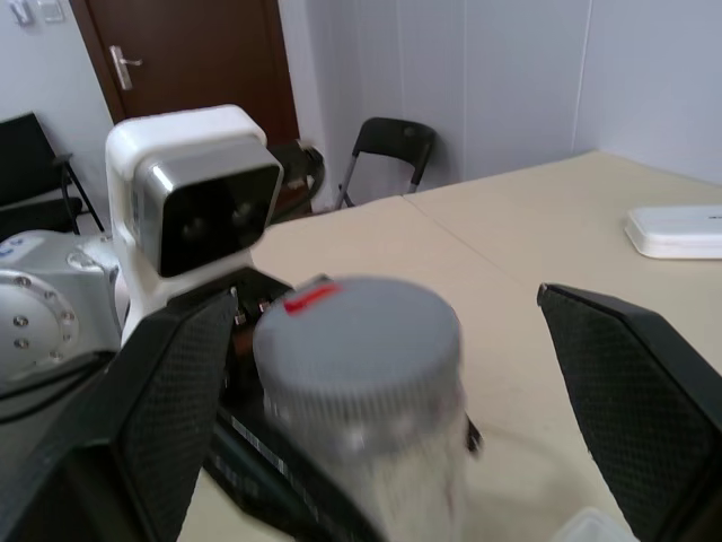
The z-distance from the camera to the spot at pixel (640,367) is 6.8 centimeters.
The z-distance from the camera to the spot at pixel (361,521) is 9.5 centimeters.
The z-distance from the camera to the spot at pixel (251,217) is 14.1 centimeters.
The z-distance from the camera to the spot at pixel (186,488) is 7.2 centimeters.
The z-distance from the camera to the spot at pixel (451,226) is 59.8 centimeters.
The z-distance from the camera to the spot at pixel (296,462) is 10.2 centimeters.
